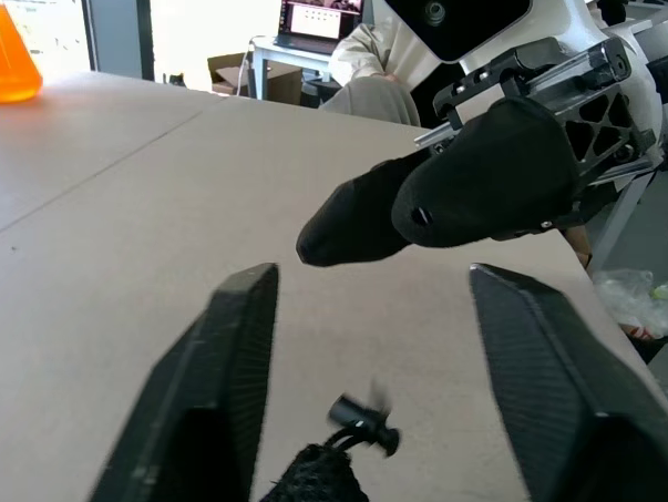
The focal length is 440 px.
[INFO] d(pixel 446,54, pixel 428,448) (m): 0.157
[INFO] depth reading for pixel 446,54 (m): 0.168
[INFO] pixel 428,448 depth estimate (m): 0.180
[INFO] distance from camera to pixel 481,480 (m): 0.171
[INFO] pixel 330,297 depth value (m): 0.256
[INFO] direct distance pixel 509,391–pixel 330,297 (m): 0.176
[INFO] dist pixel 431,465 to pixel 481,480 (m): 0.020
